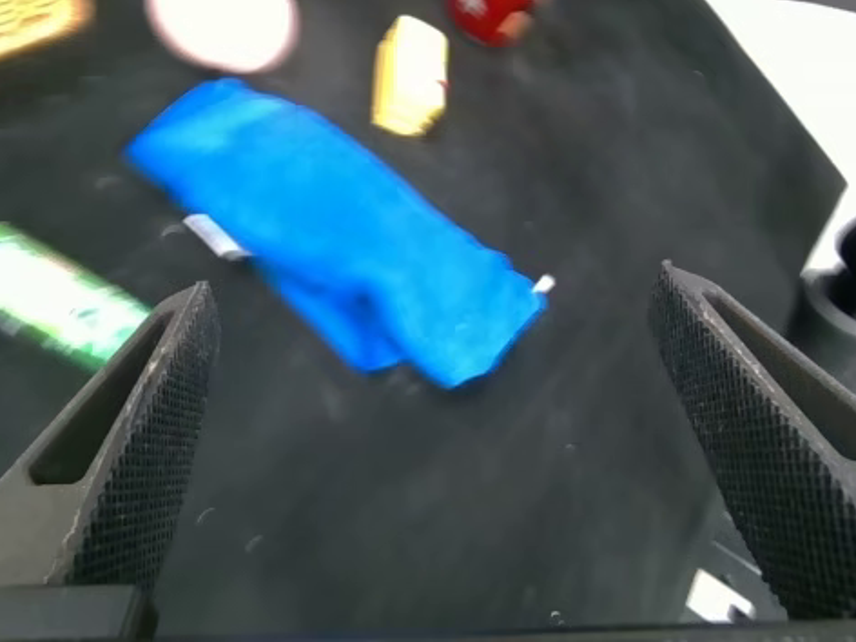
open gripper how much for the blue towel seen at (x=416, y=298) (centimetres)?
8.3 centimetres.
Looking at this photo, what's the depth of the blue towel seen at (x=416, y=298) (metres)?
0.271 metres.
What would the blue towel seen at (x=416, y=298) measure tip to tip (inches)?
7.9 inches.
